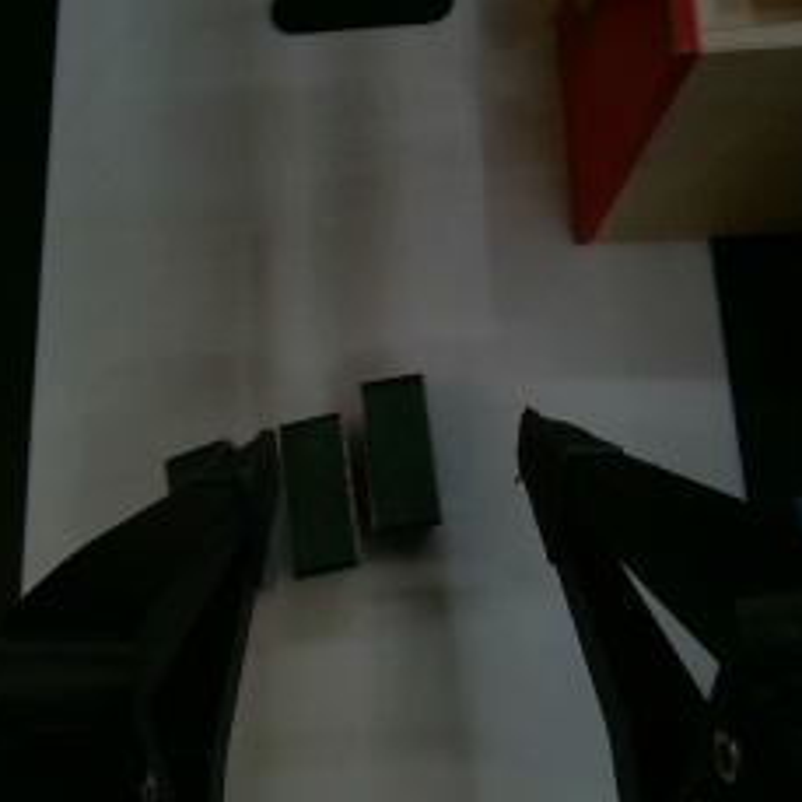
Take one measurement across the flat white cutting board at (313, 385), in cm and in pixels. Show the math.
Actual span ≈ 27.1 cm
Endpoints: (36, 385), (726, 385)
Apparent span = 726 - 36 = 690 px
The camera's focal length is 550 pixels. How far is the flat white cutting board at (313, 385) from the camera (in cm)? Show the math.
Depth = focal length · actual span / apparent span = 550 · 27.1 / 690 = 21.6 cm
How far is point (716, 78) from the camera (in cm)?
14.2
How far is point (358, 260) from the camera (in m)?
0.222
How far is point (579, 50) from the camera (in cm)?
20.6
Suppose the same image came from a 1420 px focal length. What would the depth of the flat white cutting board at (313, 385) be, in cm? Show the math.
Depth = focal length · actual span / apparent span = 1420 · 27.1 / 690 = 55.8 cm
